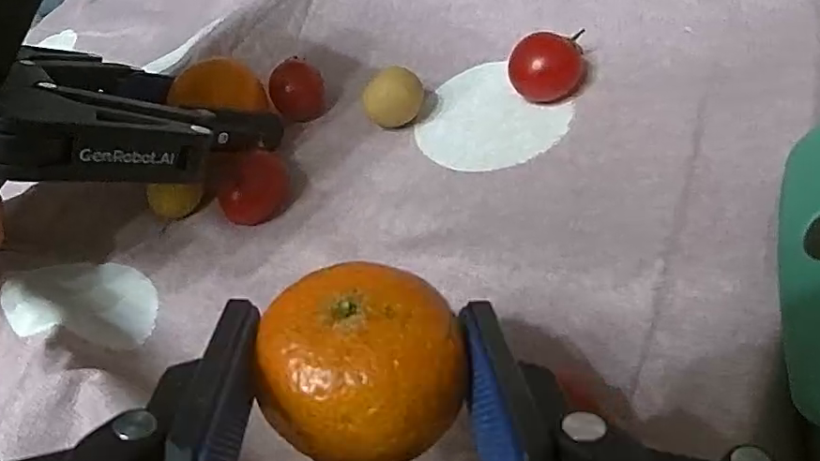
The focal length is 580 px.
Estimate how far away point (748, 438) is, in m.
0.094
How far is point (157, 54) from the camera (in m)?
0.365
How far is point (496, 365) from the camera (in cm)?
9.3
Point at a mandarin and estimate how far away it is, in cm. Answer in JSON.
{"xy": [358, 348], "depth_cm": 9.6}
